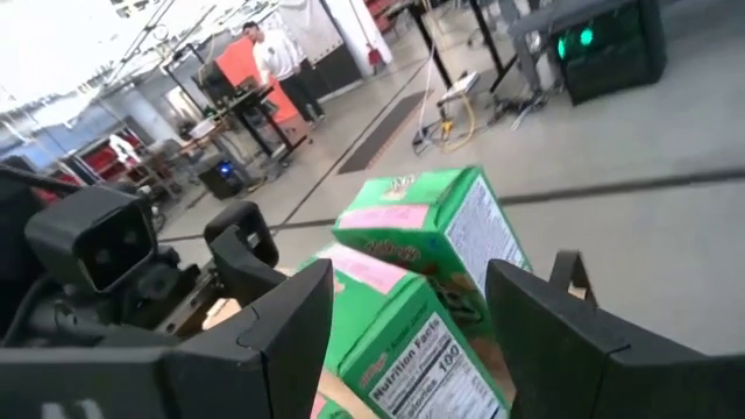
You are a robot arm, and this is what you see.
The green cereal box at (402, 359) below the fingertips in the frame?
yes
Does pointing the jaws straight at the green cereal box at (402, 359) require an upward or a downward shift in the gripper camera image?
down
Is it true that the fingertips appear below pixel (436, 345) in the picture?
no
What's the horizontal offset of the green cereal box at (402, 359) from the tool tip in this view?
left: 0.2 cm
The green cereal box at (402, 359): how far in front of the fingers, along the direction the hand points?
about 0.9 cm
